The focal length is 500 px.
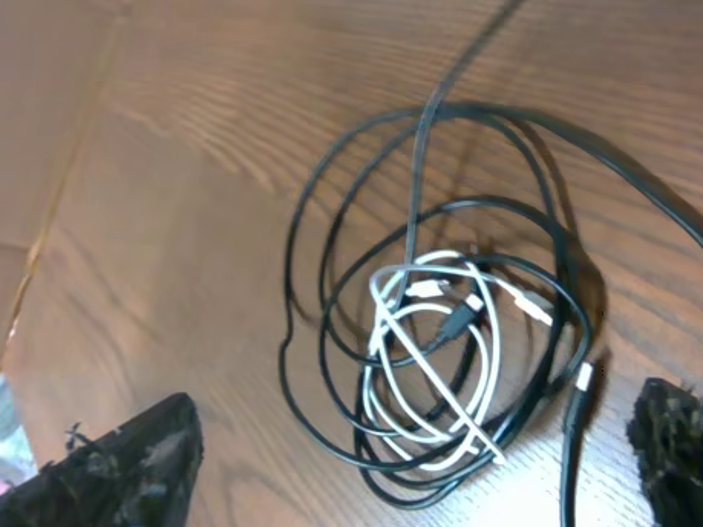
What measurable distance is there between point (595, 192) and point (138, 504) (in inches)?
9.13

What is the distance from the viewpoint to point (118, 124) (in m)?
0.692

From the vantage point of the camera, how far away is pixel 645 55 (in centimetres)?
23.1

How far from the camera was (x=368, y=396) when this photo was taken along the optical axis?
0.310m

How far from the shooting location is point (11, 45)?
2.288 ft

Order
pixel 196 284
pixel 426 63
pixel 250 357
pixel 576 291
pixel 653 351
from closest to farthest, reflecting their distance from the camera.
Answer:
pixel 653 351
pixel 576 291
pixel 426 63
pixel 250 357
pixel 196 284

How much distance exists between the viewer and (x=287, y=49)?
1.476 feet

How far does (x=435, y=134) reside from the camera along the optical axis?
31.5 centimetres

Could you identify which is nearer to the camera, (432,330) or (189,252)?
(432,330)

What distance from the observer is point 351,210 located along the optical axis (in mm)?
355

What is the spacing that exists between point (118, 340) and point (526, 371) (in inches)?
18.54

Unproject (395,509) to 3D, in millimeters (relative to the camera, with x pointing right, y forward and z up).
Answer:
(26, 288, -143)

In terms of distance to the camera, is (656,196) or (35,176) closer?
(656,196)

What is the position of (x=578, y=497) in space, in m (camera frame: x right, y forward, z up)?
(0.104, 0.220, -0.108)

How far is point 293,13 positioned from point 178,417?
1.456 feet

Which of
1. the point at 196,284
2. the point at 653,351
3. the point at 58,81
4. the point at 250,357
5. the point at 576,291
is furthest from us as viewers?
the point at 58,81

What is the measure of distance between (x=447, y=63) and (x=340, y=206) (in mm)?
122

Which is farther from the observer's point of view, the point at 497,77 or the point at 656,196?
the point at 497,77

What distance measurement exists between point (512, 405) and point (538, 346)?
0.032 m

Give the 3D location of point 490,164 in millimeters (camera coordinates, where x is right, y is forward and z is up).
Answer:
(81, 283, 58)

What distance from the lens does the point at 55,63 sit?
73.3 centimetres

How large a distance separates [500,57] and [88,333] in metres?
0.568

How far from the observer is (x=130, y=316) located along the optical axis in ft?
1.840
